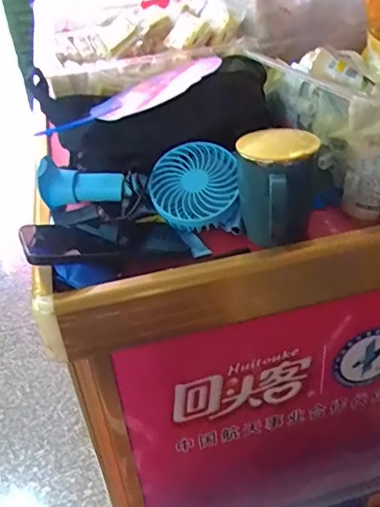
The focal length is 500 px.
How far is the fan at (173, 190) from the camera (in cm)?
57.5
